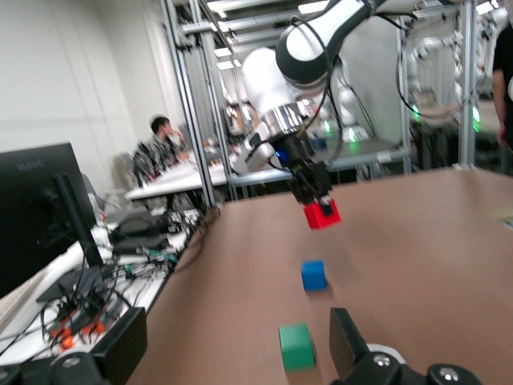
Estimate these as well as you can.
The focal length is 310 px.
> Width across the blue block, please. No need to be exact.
0.05 m
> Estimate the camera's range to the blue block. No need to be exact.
0.67 m
